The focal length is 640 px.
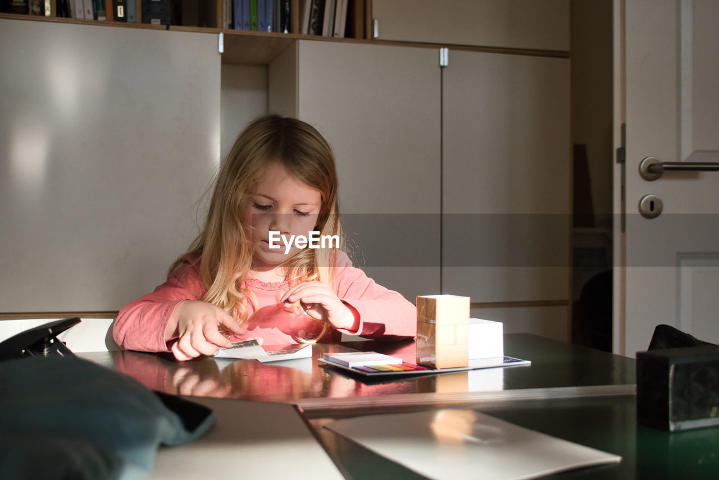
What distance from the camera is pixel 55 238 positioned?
2.13 metres

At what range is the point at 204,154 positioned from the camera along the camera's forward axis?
88.0 inches

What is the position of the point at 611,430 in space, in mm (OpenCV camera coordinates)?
(228, 173, 581)

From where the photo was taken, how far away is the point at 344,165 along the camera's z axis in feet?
7.65

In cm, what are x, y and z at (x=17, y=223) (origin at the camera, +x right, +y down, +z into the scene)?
(-112, -5, 210)

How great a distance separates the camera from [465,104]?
8.02 ft

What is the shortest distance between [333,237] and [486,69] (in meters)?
1.33

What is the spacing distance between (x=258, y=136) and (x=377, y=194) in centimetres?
97

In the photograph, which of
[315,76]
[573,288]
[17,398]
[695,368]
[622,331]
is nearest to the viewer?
[17,398]

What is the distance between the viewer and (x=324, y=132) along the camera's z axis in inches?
90.7

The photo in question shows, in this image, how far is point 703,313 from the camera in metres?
1.95

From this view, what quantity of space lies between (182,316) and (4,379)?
479 mm

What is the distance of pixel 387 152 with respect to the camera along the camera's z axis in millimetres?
2377

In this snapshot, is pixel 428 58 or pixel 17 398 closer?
pixel 17 398

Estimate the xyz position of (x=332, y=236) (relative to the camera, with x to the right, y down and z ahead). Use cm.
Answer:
(-6, -1, 145)

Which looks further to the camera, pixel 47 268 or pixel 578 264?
pixel 578 264

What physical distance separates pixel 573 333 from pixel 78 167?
214 centimetres

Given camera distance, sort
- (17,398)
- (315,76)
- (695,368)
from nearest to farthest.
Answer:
(17,398)
(695,368)
(315,76)

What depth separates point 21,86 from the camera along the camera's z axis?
6.88 feet

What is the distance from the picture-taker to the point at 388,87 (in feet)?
7.75

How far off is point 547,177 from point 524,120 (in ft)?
0.79

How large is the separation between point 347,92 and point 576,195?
124 centimetres

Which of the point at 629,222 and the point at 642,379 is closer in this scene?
the point at 642,379
